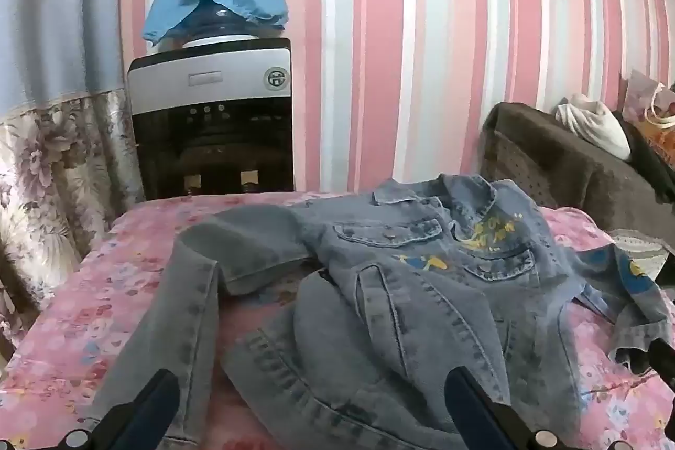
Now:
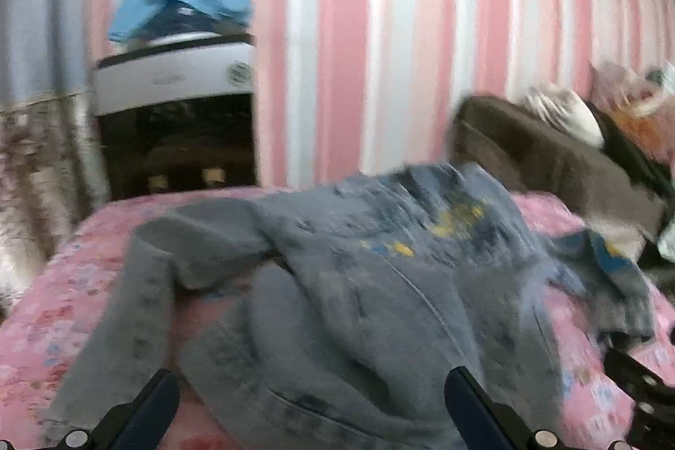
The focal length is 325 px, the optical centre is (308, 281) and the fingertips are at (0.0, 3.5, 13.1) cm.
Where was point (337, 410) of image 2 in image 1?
[377, 419]
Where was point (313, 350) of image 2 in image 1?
[355, 360]
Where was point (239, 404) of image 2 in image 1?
[282, 409]
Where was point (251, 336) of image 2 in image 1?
[295, 345]
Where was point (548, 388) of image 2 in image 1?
[567, 404]
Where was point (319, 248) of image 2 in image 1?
[359, 258]
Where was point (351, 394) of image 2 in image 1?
[390, 404]
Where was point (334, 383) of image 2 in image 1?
[374, 393]
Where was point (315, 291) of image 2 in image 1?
[356, 302]
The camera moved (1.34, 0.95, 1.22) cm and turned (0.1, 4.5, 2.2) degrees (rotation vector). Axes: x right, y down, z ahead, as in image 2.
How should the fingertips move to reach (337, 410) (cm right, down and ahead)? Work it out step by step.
In image 1: (377, 419)
Lens distortion: too large to triangulate
Depth by eye ≈ 14.9 cm
Right of the camera ≈ 1.4 cm
Down from the camera ≈ 6.3 cm
Offset = (right, down, depth) − fingertips = (1.4, 6.3, 14.9) − (0.0, 3.5, 13.1) = (1.4, 2.8, 1.8) cm
Between the fingers? no
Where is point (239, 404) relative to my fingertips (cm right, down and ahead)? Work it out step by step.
In image 1: (282, 409)
Lens distortion: too large to triangulate
Depth by eye ≈ 18.7 cm
Right of the camera ≈ -4.3 cm
Down from the camera ≈ 7.6 cm
Offset = (right, down, depth) − fingertips = (-4.3, 7.6, 18.7) − (0.0, 3.5, 13.1) = (-4.3, 4.1, 5.6) cm
Between the fingers? no
